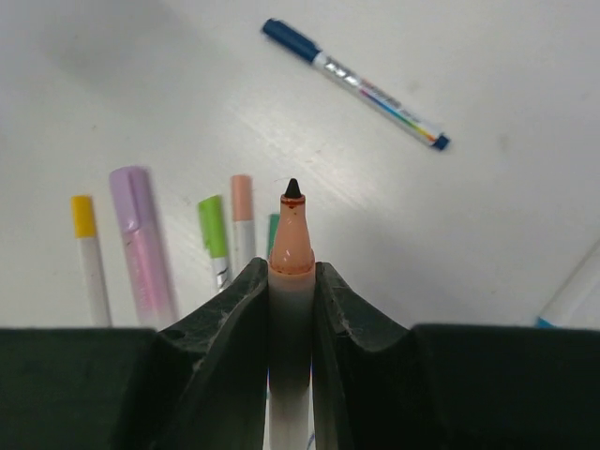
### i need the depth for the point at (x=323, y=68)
9 inches

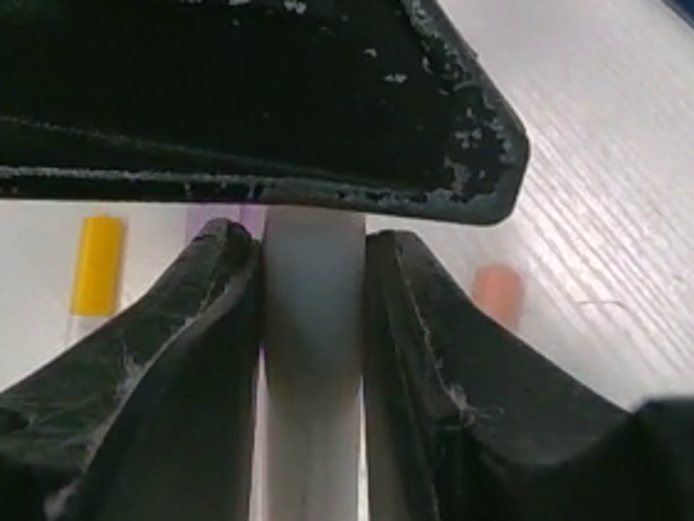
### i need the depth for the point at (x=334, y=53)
4 inches

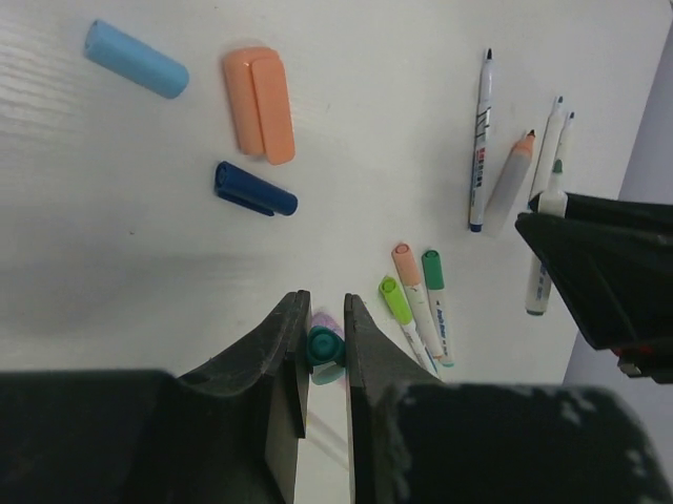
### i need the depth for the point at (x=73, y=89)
5 inches

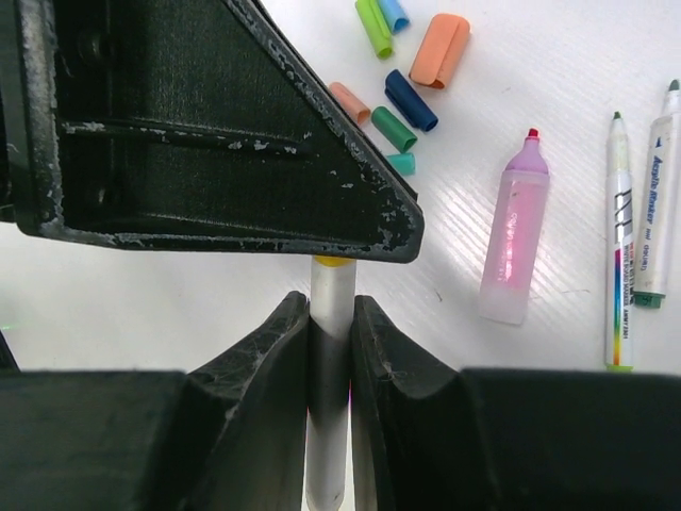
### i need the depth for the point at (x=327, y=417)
5 inches

